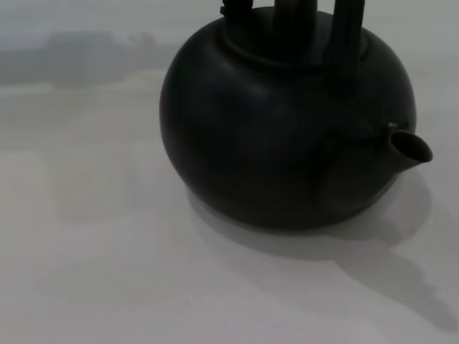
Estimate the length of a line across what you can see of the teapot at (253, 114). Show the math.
Actual size ≈ 12.4 cm
Edges: (160, 114), (415, 114)
Size in the image = 415 - 160 = 255 px
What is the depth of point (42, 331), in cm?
23.7
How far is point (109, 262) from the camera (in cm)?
26.9
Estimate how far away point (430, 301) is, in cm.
26.4
